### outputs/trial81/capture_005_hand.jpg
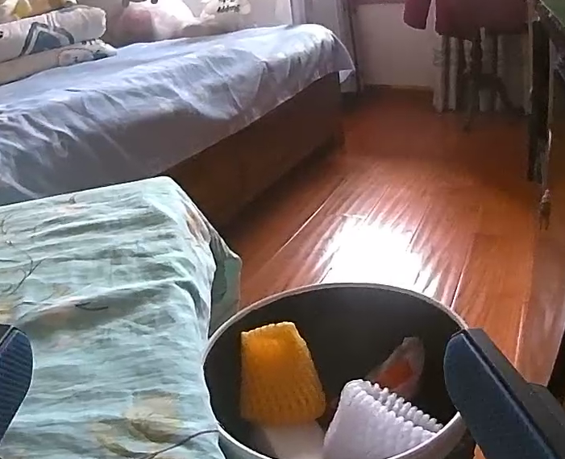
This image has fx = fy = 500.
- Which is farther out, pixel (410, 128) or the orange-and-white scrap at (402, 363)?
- pixel (410, 128)
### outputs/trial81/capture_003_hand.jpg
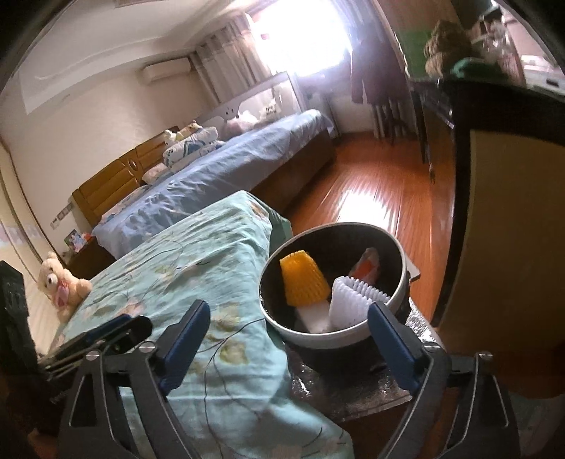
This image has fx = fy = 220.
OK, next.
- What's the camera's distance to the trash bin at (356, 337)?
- 193 mm
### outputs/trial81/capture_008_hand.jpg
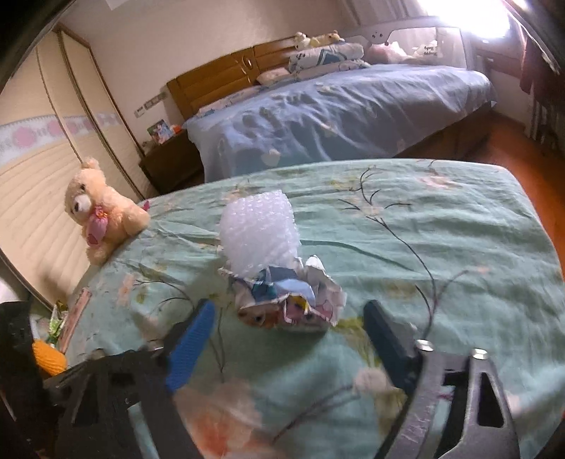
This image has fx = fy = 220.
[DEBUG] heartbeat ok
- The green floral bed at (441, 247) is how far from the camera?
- 137 mm
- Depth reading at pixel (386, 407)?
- 85 mm
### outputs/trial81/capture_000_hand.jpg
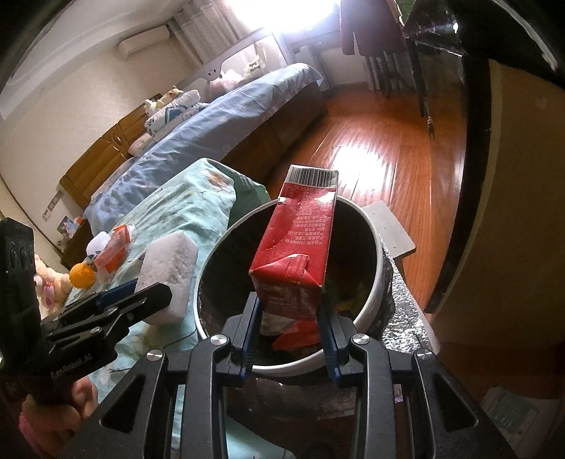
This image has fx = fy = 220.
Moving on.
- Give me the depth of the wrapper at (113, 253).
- 284 mm
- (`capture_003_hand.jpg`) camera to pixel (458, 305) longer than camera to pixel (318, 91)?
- no
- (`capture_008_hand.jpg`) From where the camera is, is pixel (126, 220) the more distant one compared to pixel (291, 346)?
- yes
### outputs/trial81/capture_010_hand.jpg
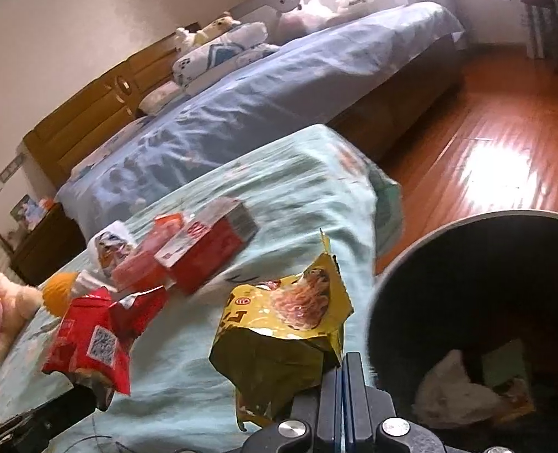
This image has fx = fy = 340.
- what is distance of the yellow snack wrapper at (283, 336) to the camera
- 100 mm
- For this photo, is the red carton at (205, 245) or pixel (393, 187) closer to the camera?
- the red carton at (205, 245)
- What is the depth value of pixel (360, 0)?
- 1641 mm
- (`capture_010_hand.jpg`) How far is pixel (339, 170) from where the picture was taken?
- 333 mm
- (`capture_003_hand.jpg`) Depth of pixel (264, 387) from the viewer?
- 149 mm
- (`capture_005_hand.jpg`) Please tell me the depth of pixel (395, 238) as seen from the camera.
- 1375 mm
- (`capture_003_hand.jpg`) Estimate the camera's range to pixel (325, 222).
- 1162 mm
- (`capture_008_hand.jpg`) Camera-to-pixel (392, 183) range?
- 204 mm
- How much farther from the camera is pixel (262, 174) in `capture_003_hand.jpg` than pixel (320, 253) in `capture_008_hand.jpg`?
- 906 mm
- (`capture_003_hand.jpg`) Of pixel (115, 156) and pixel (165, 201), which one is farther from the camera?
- pixel (115, 156)
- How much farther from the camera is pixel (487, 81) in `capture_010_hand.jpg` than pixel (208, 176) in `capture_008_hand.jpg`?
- 999 mm
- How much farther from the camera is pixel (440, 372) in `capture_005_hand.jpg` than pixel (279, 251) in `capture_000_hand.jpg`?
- 282 mm
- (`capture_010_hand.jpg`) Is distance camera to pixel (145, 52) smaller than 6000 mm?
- yes
